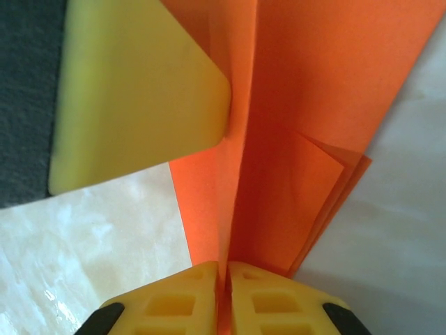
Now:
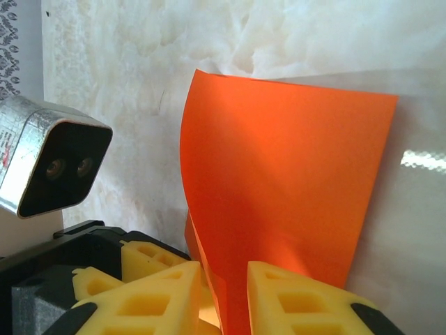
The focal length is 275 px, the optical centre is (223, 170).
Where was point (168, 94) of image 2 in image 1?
out of view
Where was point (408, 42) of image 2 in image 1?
out of view
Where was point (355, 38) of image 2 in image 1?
out of view
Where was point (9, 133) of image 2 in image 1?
out of view
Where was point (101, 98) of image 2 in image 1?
out of view
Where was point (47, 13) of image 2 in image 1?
out of view
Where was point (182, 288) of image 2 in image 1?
on the gripper
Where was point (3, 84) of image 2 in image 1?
out of view
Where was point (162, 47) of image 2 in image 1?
out of view
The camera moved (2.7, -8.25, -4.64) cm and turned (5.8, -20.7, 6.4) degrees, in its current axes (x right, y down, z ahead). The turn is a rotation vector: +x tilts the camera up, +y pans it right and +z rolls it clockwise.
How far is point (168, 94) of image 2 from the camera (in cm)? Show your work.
Match in image 1: out of view, so can't triangulate
Estimated depth ≈ 16.8 cm
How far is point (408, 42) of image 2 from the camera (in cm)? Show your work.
Match in image 1: out of view, so can't triangulate
Estimated depth ≈ 7.3 cm
